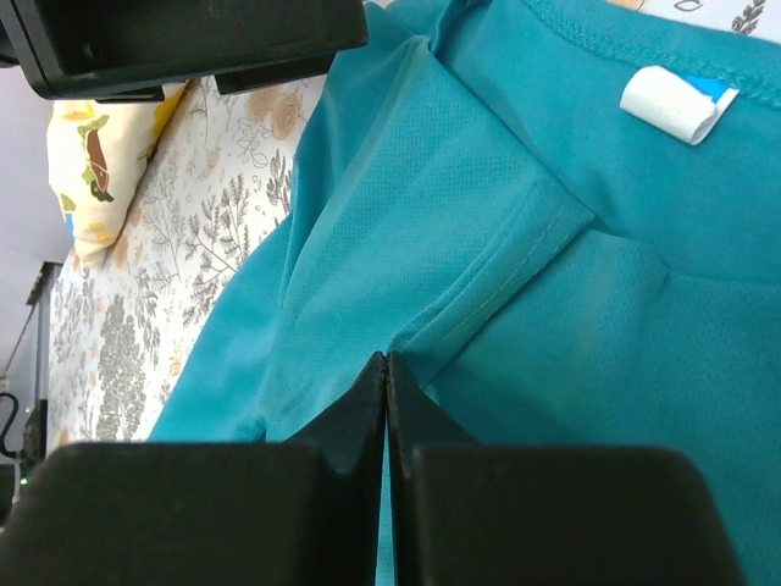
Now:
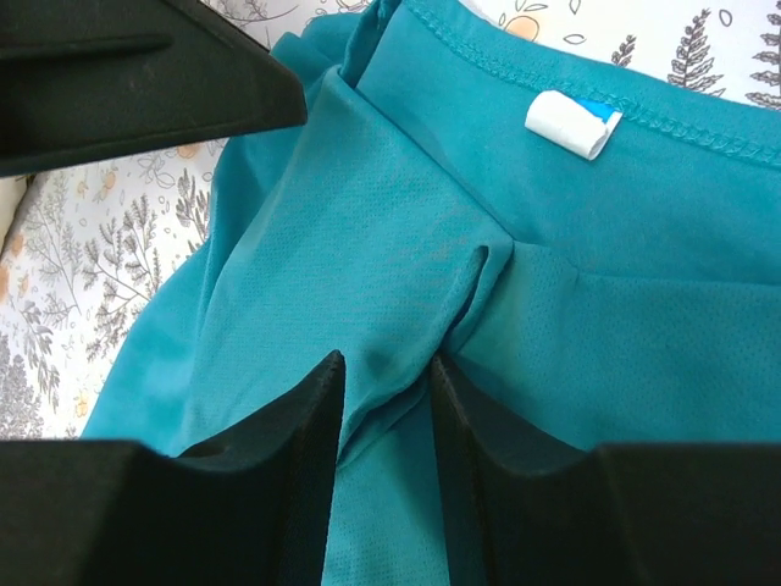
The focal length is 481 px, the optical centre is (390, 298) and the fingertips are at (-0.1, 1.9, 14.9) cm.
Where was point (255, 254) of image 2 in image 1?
[334, 229]
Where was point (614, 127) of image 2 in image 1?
[726, 107]
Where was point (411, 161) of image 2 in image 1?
[495, 141]
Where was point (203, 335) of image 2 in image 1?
[284, 305]
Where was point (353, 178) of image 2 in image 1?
[434, 157]
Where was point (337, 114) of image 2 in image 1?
[422, 90]
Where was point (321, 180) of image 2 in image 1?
[403, 157]
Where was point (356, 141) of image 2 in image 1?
[441, 118]
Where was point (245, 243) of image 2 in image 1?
[326, 218]
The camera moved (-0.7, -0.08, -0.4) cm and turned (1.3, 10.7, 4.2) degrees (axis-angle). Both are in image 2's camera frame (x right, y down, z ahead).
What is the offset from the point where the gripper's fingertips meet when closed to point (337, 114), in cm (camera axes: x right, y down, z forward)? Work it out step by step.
In image 1: (422, 90)
Lens distortion: small
Corrected for the turn = (422, 90) rotated by (-1.3, -10.7, -4.2) degrees = (317, 103)
Shift in x = 317 - 337 = -20 px
Pixels from centre = 317 - 390 = -73 px
Depth = (focal length · move right - pixels from centre · move ahead) / shift = (481 · (-0.7) - (-73) · (-0.4)) / (-20) = (-336.7 - 29.2) / (-20) = -365.9 / (-20) = 18.3 cm
Right of the camera = (x - centre x) · depth / focal length = (337 - 390) · 18.3 / 481 = -2.0 cm
Down from the camera = (y - centre y) · depth / focal length = (114 - 298) · 18.3 / 481 = -7.0 cm
From the fingertips = (right, down, depth) - fingertips = (-2.0, -7.0, 18.3) - (-0.1, 1.9, 14.9) = (-1.9, -8.9, 3.4) cm
Would closing now pinch that exact spot? no
